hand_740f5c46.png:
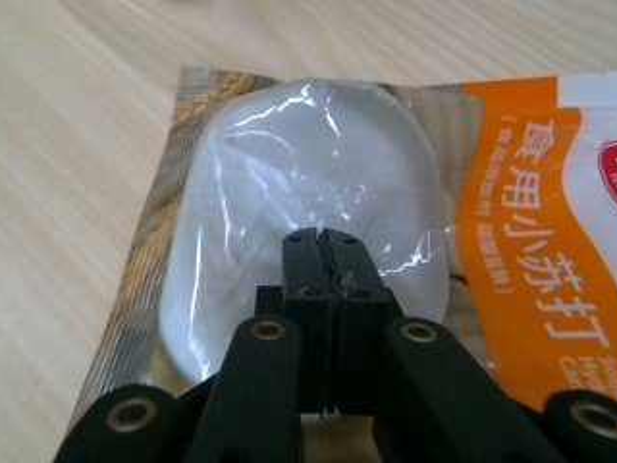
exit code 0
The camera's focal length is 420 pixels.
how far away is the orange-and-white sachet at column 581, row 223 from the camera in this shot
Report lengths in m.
About 0.149 meters from the camera.
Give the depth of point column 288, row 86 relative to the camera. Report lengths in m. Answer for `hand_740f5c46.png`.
About 0.137 meters from the camera.
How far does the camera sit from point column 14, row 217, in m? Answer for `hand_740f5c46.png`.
0.132 meters from the camera.
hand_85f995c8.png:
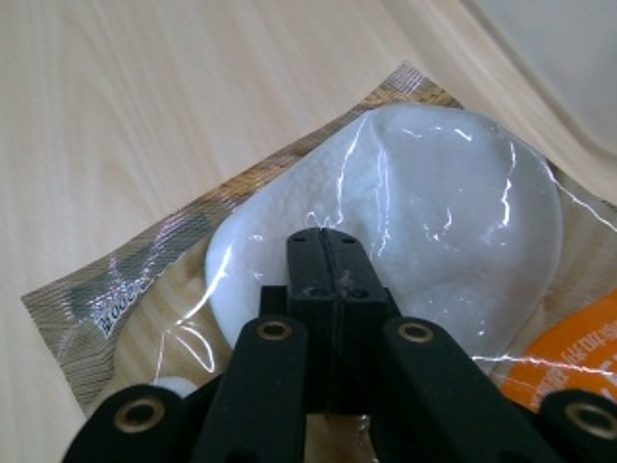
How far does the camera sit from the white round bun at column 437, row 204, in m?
0.127 meters.
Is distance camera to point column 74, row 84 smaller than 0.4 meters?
Yes.
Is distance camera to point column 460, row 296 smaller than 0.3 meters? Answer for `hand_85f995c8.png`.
Yes.
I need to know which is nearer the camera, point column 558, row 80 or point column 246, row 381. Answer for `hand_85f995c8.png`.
That's point column 246, row 381.
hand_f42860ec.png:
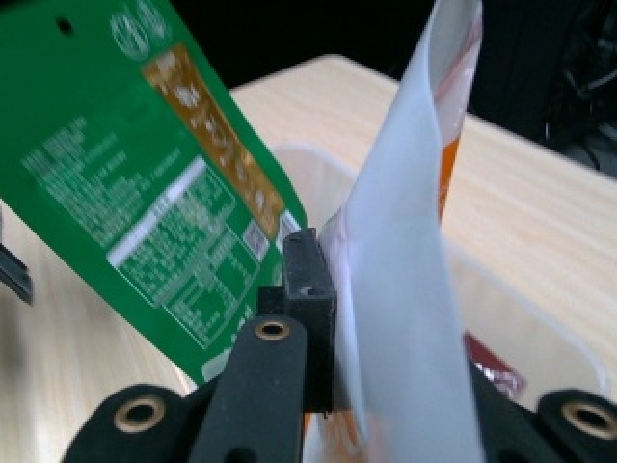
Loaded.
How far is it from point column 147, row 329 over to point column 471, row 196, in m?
~0.300 meters
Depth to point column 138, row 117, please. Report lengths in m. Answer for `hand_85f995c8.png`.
0.158 meters or so.
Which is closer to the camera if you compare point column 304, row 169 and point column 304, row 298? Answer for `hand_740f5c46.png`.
It's point column 304, row 298.
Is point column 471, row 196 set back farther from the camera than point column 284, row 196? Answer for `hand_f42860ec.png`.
Yes.
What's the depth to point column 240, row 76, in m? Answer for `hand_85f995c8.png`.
That's 0.165 meters.
